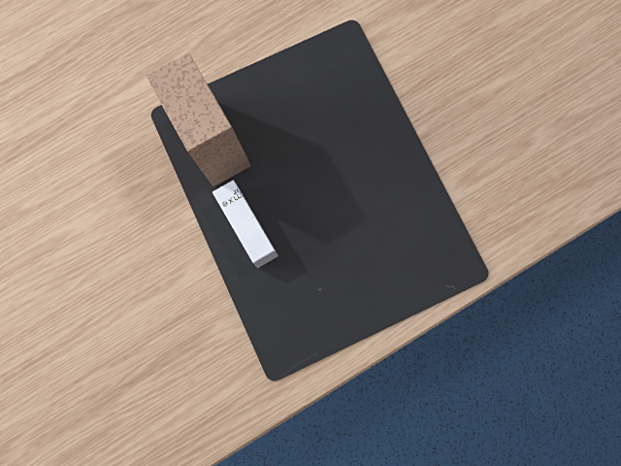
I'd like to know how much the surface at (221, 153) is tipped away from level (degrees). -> 90°
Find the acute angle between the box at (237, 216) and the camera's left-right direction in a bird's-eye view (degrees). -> 60°
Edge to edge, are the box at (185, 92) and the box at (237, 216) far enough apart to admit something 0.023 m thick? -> no
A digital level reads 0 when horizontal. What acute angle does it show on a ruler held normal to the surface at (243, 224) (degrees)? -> 90°
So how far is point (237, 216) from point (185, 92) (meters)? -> 0.136 m
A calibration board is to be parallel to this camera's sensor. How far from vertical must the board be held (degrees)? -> 77°
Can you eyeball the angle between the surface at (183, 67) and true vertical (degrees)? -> 90°
